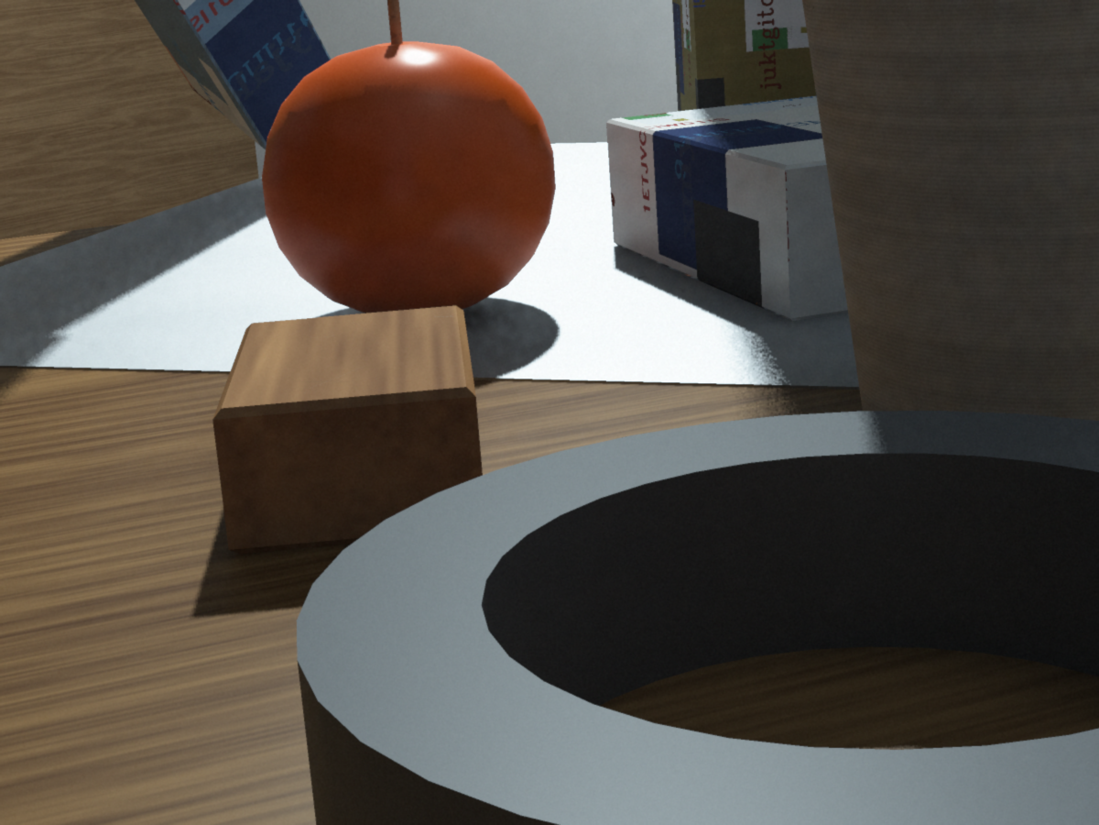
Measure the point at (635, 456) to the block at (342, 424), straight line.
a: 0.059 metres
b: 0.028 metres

a

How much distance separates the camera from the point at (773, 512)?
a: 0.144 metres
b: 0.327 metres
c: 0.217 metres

c

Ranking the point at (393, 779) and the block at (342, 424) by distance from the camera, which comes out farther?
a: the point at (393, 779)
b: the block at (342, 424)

b

